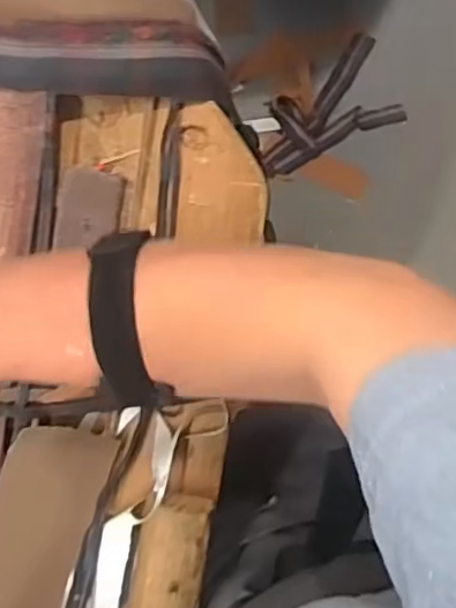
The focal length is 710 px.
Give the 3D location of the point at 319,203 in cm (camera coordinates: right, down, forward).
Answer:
(18.5, -20.4, 142.1)

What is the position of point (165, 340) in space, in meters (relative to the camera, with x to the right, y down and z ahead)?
(-0.027, 0.016, 0.318)

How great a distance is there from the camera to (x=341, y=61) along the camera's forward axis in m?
1.346

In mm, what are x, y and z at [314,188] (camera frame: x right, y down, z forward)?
(175, -234, 1413)

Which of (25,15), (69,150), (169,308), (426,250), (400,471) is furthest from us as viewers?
(426,250)

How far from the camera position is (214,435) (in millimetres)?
488

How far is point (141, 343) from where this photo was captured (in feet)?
1.055

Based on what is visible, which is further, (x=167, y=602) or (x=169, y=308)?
(x=167, y=602)

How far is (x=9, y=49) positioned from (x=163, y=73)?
0.092 metres

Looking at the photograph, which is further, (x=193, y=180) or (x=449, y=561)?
(x=193, y=180)

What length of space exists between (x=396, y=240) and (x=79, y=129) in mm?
1079

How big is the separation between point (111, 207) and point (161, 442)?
0.159m

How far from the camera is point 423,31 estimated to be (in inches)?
52.17

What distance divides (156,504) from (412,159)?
1.100 m

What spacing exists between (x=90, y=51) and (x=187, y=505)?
0.291m

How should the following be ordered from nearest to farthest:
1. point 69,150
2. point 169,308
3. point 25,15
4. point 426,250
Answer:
point 169,308
point 25,15
point 69,150
point 426,250

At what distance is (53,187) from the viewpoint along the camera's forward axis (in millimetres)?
445

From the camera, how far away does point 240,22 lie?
136.2 cm

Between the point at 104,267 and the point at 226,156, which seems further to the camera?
the point at 226,156

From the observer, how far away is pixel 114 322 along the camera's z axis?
320 mm

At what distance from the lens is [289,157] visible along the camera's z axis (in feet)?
4.623

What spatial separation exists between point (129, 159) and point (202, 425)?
18.3cm

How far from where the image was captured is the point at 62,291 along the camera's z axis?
330 mm
